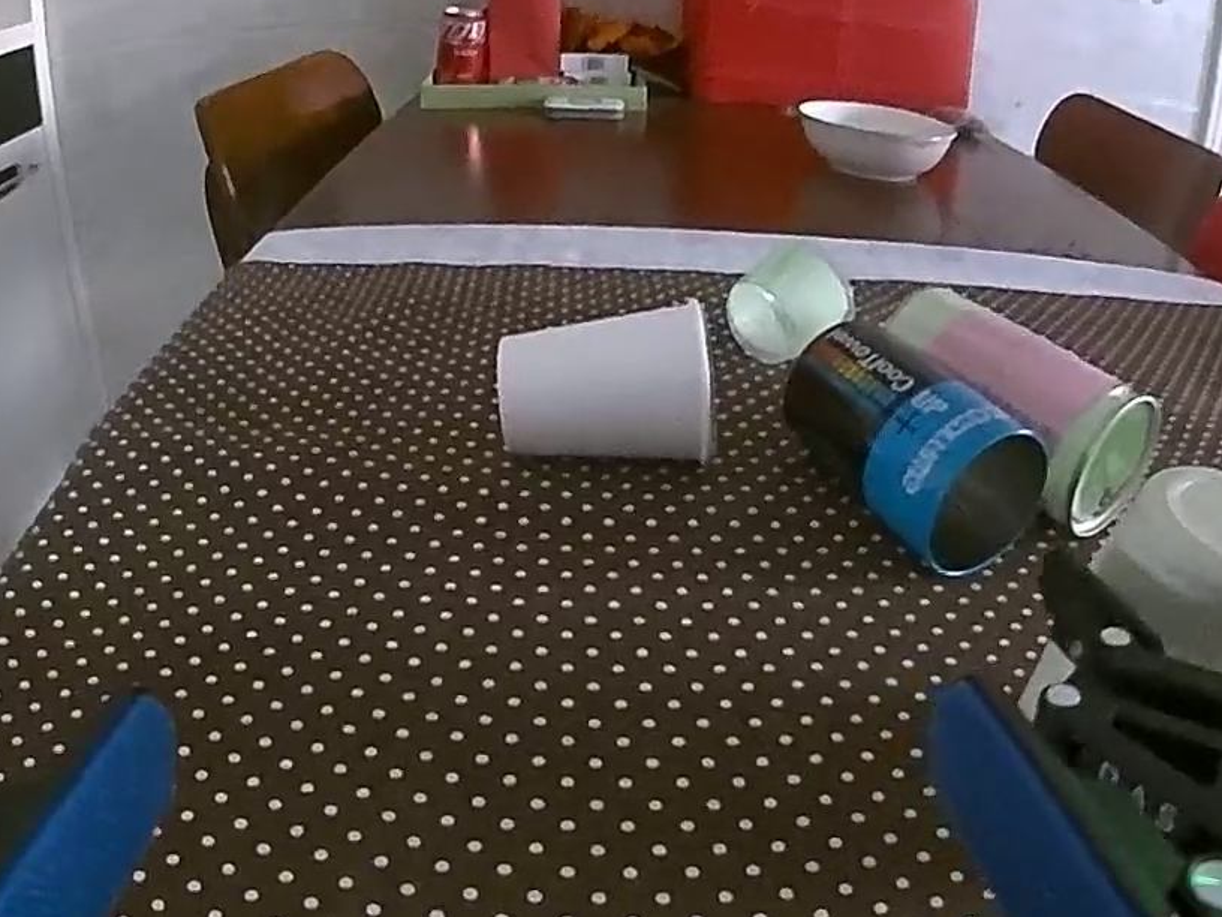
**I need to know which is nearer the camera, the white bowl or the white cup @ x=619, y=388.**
the white cup

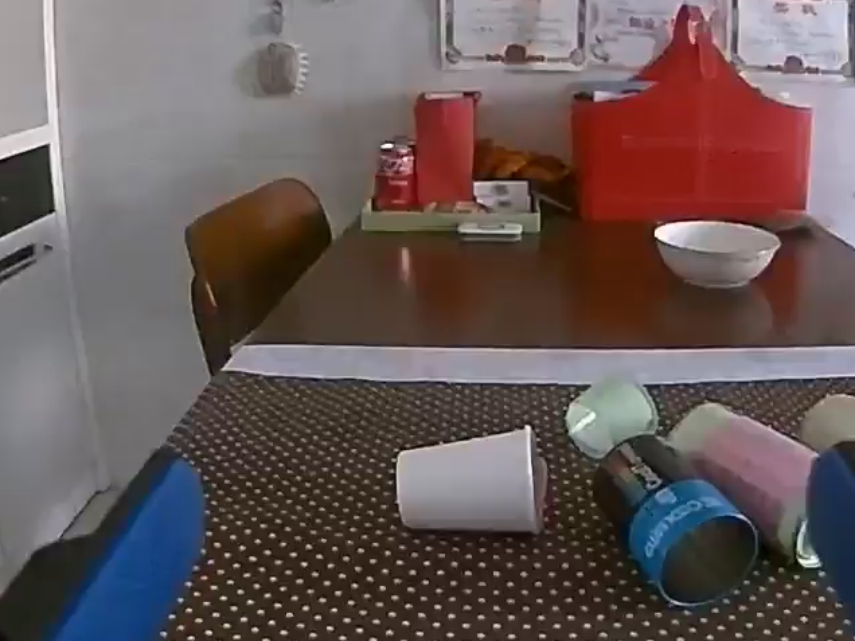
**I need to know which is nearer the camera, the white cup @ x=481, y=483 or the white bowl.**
the white cup

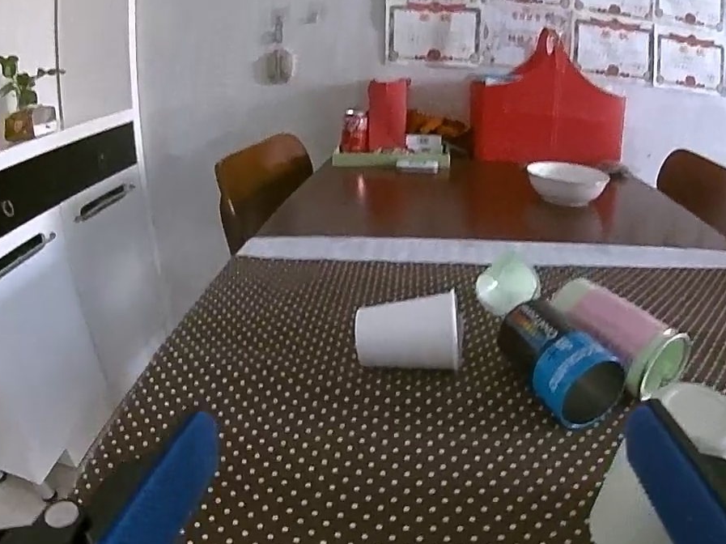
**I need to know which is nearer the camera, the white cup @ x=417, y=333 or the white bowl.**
the white cup

